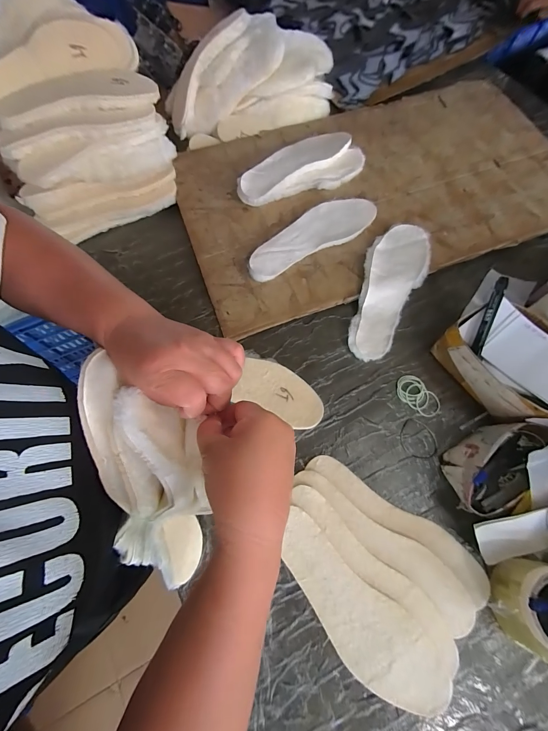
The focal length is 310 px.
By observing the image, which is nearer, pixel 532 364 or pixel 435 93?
pixel 532 364

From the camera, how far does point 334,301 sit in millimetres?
567

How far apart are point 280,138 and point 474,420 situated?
0.71m

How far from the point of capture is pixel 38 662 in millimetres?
197

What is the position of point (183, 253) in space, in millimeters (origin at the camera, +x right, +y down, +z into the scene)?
(-187, -232, 631)

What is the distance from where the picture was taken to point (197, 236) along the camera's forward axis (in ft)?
2.04

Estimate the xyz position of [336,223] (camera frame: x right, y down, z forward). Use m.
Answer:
(0.126, -0.284, 0.613)

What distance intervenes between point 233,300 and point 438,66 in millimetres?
880

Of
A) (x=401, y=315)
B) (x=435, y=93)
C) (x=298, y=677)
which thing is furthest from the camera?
(x=435, y=93)

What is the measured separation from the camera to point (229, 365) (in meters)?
0.27

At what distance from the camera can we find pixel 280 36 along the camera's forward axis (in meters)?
0.64

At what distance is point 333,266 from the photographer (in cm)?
59.4

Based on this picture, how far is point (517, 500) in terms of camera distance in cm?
39.3

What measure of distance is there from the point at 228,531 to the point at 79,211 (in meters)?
0.67

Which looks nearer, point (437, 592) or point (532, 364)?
point (437, 592)

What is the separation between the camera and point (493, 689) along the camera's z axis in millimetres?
373

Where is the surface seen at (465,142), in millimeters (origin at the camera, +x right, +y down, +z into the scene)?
(432, -501, 688)

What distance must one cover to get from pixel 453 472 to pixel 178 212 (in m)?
0.70

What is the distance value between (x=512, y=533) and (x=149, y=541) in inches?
17.90

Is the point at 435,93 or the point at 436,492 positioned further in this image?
the point at 435,93

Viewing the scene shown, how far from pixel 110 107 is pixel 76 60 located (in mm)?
122

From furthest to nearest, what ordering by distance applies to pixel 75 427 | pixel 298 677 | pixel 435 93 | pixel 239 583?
pixel 435 93, pixel 298 677, pixel 75 427, pixel 239 583

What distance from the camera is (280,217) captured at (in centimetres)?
63.2
